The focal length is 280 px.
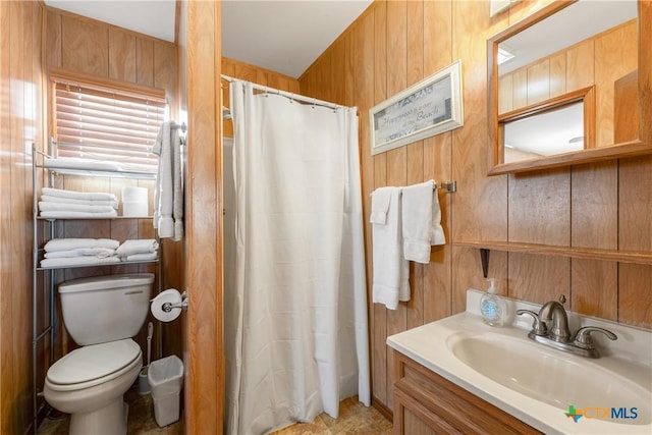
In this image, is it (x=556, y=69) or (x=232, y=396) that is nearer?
(x=556, y=69)

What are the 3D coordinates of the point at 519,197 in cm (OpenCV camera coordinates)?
(72, -8, 103)

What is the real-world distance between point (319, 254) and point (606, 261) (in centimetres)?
121

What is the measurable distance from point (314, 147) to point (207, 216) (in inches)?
32.8

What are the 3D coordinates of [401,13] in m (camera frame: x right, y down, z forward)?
(0.41, -1.09, 1.48)

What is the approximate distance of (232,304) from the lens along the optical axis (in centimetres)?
146

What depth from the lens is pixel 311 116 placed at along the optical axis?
5.47 ft

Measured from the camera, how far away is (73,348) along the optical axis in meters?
1.79

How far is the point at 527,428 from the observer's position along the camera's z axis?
60 centimetres

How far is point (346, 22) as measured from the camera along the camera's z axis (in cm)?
180

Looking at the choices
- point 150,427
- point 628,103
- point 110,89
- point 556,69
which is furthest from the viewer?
point 110,89

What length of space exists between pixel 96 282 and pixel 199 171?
124 centimetres

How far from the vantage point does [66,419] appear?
1669 mm

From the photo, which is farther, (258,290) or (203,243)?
(258,290)

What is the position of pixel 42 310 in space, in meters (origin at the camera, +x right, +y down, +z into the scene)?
(-1.70, 0.55, 1.65)

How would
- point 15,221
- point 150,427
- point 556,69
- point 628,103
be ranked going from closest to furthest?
point 628,103, point 556,69, point 15,221, point 150,427

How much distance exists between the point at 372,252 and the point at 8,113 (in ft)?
6.29

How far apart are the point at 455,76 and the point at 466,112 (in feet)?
0.55

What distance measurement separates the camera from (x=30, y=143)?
1516mm

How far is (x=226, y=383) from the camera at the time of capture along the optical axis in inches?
57.1

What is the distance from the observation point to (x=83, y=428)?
136 cm

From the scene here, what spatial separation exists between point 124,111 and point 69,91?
310mm

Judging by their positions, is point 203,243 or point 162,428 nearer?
point 203,243
